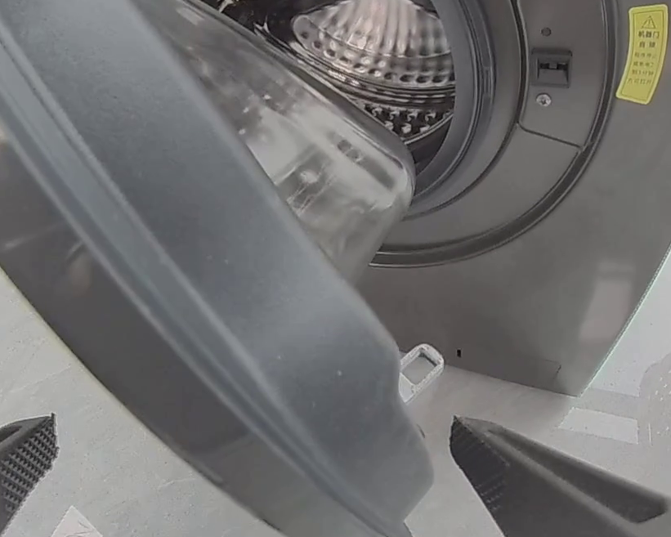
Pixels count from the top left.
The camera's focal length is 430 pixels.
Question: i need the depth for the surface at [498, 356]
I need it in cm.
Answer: 49.9 centimeters

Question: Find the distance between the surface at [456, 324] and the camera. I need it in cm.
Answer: 47.4 centimeters

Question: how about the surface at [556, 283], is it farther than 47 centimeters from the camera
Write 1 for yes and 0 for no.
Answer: 0

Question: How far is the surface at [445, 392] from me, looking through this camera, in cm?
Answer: 59.1 centimeters

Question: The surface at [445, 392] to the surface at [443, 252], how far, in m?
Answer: 0.295 meters

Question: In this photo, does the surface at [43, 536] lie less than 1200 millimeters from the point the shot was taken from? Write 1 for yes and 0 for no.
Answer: 1

